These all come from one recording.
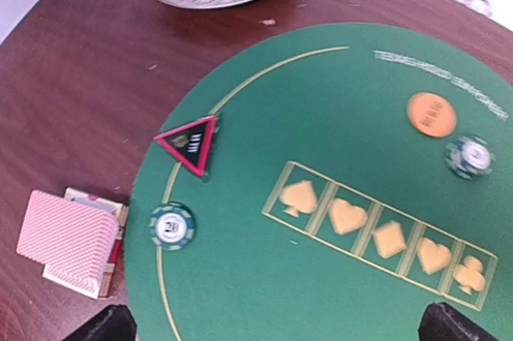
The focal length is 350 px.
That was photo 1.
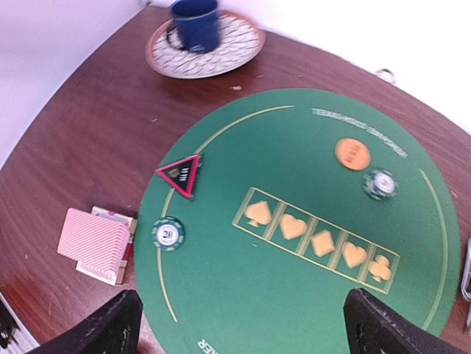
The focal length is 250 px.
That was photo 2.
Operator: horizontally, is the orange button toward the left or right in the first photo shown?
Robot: right
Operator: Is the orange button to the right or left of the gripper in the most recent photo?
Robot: right
